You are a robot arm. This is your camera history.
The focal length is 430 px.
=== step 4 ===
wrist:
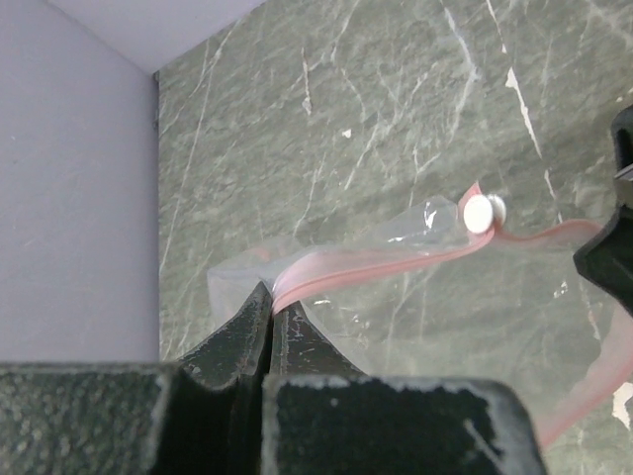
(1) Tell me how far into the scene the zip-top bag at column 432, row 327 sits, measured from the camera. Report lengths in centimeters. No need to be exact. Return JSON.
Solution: {"answer_cm": 41}
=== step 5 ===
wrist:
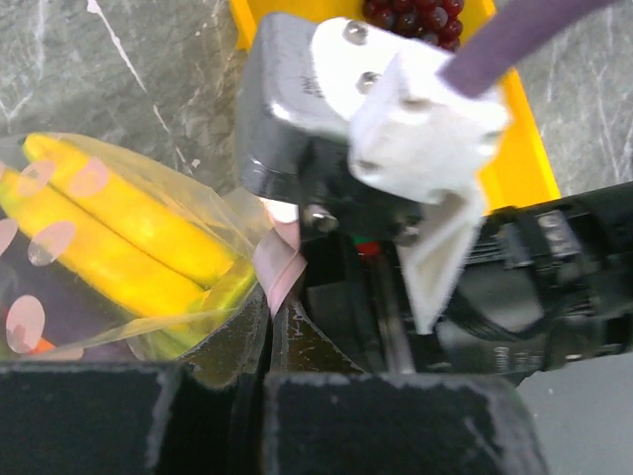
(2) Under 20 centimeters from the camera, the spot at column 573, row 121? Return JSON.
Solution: {"answer": false}
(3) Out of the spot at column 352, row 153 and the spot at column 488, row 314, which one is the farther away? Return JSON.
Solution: {"answer": "spot at column 488, row 314"}
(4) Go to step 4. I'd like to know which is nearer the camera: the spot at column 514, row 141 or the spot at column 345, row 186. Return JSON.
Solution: {"answer": "spot at column 514, row 141"}
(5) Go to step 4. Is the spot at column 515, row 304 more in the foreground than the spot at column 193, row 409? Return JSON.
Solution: {"answer": false}
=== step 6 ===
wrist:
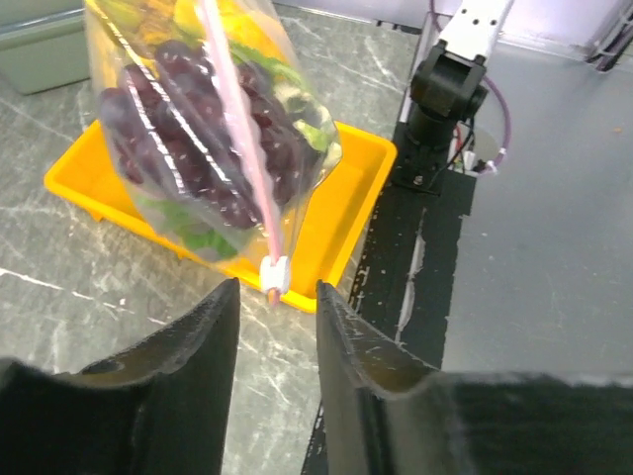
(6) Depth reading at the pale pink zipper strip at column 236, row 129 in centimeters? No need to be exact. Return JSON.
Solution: {"answer_cm": 16}
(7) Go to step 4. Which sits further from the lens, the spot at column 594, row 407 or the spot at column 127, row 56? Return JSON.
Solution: {"answer": "spot at column 127, row 56"}
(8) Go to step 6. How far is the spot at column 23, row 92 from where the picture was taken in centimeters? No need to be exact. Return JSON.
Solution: {"answer_cm": 62}
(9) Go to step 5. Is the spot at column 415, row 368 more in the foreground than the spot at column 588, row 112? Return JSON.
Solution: {"answer": true}
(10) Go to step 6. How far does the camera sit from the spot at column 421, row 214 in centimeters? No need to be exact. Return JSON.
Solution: {"answer_cm": 57}
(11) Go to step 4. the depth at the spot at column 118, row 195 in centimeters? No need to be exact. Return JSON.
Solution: {"answer_cm": 62}
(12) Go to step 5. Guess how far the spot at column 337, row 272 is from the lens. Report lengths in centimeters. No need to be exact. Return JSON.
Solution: {"answer_cm": 14}
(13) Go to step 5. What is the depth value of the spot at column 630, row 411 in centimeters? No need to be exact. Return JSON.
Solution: {"answer_cm": 53}
